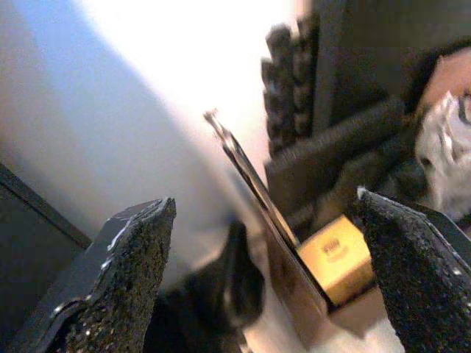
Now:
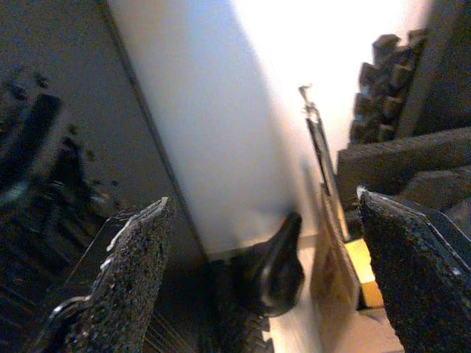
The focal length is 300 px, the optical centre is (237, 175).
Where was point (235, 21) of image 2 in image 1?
[104, 48]
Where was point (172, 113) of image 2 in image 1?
[63, 169]
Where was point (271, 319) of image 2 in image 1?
[244, 330]
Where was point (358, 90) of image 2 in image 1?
[264, 87]
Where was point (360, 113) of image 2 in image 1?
[272, 109]
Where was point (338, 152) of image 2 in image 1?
[264, 166]
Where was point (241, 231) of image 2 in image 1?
[189, 254]
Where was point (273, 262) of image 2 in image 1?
[231, 280]
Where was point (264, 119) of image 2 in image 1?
[175, 143]
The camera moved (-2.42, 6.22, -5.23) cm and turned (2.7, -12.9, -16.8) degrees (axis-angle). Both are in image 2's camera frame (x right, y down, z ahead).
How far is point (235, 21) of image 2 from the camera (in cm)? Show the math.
Same point in image 1: (104, 48)
Lens distortion: small
Corrected for the turn = (104, 48) rotated by (-2.7, 12.9, 16.8) degrees = (216, 50)
Disparity in y = 50 - 21 = 29 px
Pixels from centre = 50 - 175 = -125 px
Depth = (focal length × move down - pixels from centre × move ahead) / disparity = (300 × 6.22 - (-125) × (-5.23)) / 29 = (1866 - 653.75) / 29 = 1212.25 / 29 = 41.8 cm
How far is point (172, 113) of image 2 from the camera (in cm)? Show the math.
Same point in image 1: (63, 169)
Lens distortion: small
Corrected for the turn = (63, 169) rotated by (-2.7, 12.9, 16.8) degrees = (150, 147)
Disparity in y = 147 - 113 = 34 px
Pixels from centre = 147 - 175 = -28 px
Depth = (focal length × move down - pixels from centre × move ahead) / disparity = (300 × 6.22 - (-28) × (-5.23)) / 34 = (1866 - 146.44) / 34 = 1719.56 / 34 = 50.6 cm
